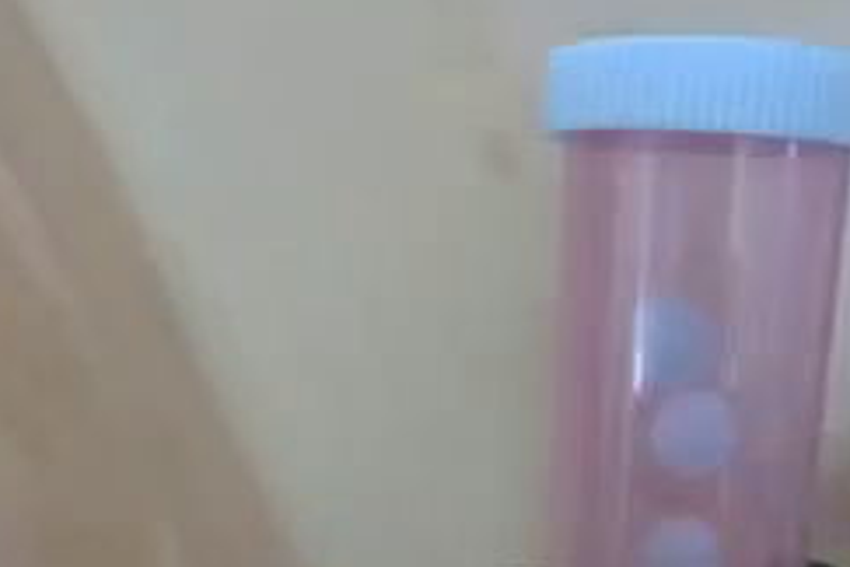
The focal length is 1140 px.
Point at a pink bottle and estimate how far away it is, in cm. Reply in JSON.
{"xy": [711, 127], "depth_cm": 8.2}
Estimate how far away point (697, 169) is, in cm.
8.5
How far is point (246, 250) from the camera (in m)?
0.140
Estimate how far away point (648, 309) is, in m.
0.087
